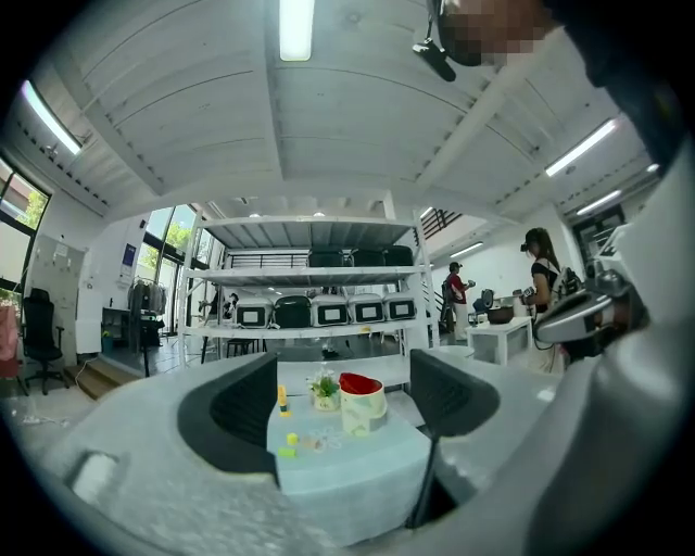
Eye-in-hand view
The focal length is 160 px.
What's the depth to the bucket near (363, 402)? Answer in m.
Roughly 0.495 meters from the viewpoint.
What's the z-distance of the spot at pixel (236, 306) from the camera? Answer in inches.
Approximately 44.1 inches.
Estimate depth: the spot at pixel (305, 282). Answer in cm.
Somewhere near 158.5 centimeters.
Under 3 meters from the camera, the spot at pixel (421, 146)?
yes
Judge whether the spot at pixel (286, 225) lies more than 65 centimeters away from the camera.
yes
